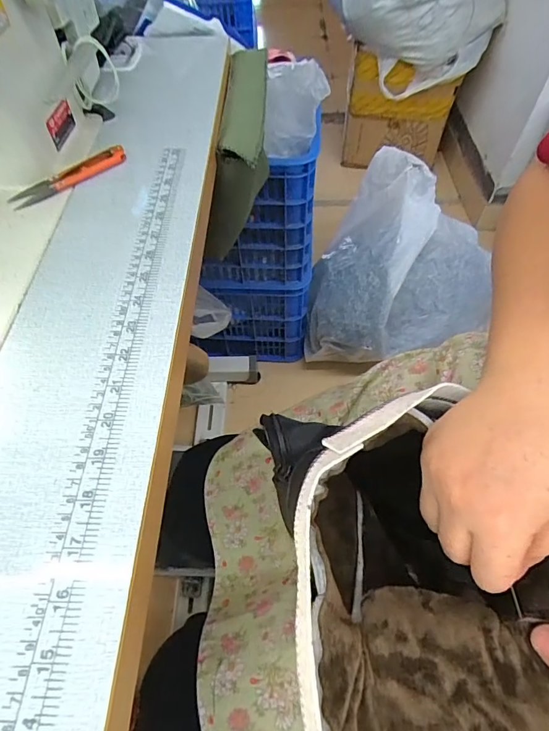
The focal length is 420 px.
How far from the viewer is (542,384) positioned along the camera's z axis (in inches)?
8.10

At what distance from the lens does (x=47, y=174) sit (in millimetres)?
403

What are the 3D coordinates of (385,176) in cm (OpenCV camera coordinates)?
(27.9, -47.5, 104.9)

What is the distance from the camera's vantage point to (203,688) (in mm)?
357

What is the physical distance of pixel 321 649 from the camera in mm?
175

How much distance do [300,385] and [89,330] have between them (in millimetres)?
877

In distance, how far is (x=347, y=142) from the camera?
1655 mm

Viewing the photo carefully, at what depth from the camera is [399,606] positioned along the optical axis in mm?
234

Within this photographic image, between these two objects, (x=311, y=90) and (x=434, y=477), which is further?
(x=311, y=90)

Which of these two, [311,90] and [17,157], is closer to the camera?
[17,157]

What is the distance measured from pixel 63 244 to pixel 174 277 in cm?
10.9

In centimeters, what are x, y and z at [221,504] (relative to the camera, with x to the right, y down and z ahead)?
(-5.9, 15.4, 46.3)

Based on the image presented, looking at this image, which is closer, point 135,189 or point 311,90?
point 135,189

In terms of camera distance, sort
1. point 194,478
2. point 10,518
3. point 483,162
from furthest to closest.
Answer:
point 483,162, point 194,478, point 10,518

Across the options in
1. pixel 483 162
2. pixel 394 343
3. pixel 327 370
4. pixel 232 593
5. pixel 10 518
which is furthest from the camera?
pixel 483 162

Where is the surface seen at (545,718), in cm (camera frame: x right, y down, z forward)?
(13.8, 18.0, 21.2)

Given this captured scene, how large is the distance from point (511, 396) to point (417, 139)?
5.620 feet

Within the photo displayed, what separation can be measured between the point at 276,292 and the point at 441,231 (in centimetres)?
41.7

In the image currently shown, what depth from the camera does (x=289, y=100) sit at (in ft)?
2.103

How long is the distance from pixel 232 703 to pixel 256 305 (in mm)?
794

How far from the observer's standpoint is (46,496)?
24.4 cm

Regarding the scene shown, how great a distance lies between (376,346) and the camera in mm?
975

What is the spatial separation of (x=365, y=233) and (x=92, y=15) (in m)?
0.693
